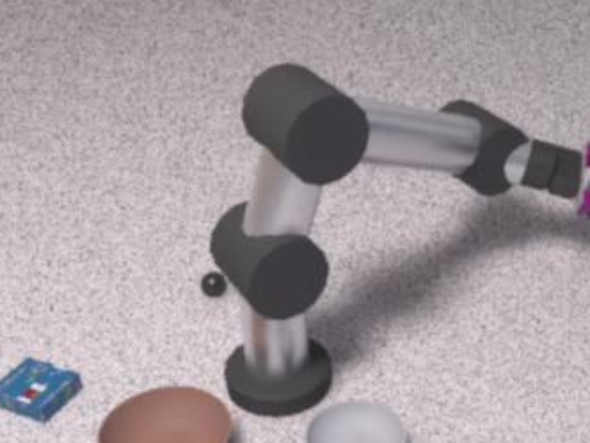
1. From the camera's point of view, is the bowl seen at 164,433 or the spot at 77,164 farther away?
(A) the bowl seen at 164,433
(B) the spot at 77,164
(B) the spot at 77,164
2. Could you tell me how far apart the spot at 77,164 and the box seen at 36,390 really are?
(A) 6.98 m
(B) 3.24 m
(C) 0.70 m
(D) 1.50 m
(C) 0.70 m
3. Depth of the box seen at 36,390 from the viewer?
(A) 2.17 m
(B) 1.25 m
(B) 1.25 m
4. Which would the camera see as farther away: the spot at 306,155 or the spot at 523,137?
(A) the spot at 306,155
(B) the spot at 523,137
(B) the spot at 523,137
